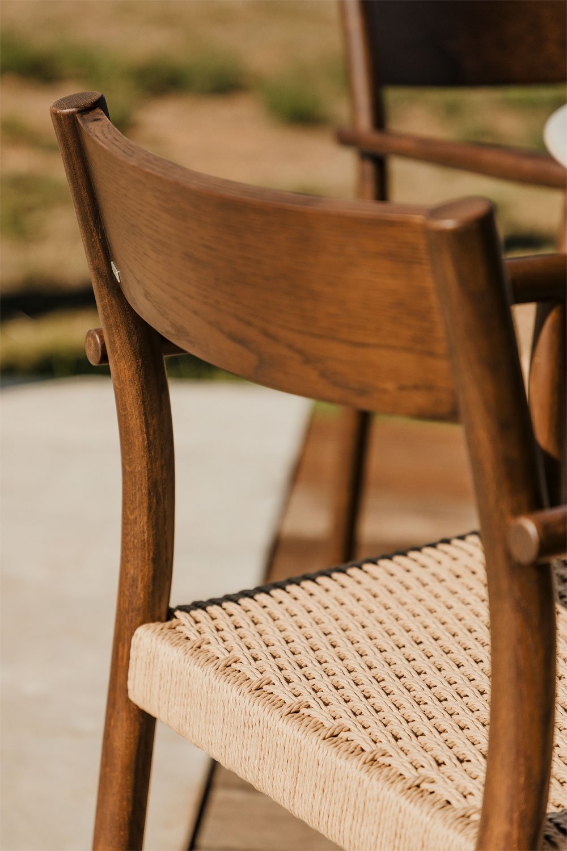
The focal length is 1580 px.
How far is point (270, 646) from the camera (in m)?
1.895
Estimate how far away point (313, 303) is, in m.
1.449
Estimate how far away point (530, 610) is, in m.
1.499
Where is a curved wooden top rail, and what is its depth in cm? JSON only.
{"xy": [276, 279], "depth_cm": 146.0}
